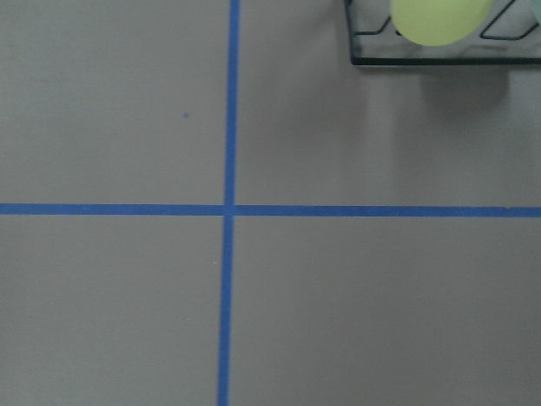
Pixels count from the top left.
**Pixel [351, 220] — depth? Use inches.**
14.9

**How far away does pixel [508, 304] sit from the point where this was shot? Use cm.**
38.1

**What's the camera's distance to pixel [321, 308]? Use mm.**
370

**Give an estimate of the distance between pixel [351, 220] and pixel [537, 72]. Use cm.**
24.4

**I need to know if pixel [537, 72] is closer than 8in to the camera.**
Nope

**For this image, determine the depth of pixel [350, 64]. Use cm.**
39.1

